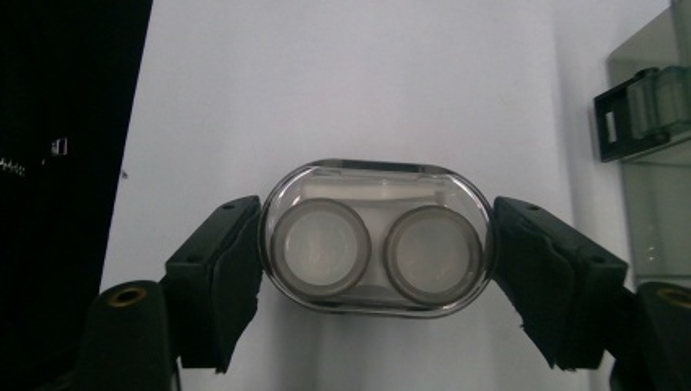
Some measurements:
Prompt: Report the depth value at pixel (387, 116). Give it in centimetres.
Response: Roughly 14.2 centimetres from the viewpoint.

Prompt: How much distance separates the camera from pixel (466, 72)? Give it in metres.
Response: I'd estimate 0.148 metres.

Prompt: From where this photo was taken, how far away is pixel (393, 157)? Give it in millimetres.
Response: It's about 138 millimetres away.

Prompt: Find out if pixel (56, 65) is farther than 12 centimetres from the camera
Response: Yep

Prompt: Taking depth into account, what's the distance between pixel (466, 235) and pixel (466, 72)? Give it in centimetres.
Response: 9.1 centimetres or so.

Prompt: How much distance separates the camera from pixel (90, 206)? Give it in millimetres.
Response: Close to 171 millimetres.

